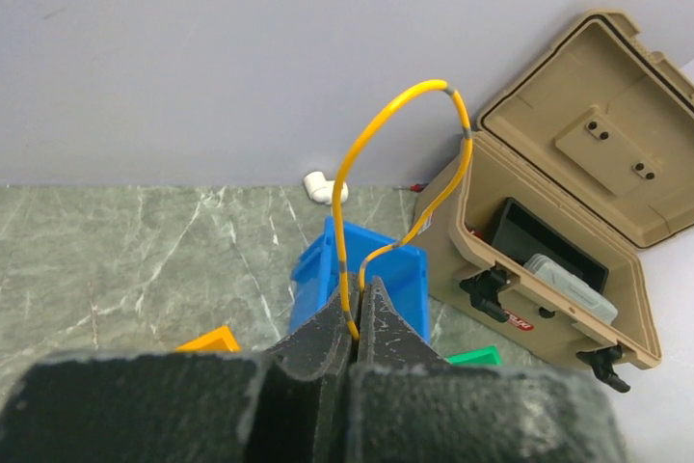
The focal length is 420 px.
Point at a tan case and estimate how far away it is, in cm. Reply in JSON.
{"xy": [617, 204], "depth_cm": 78.6}
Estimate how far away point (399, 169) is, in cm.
74.0
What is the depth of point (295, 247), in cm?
60.2
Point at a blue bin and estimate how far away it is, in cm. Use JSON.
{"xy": [399, 265], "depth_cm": 58.5}
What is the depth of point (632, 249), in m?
0.81
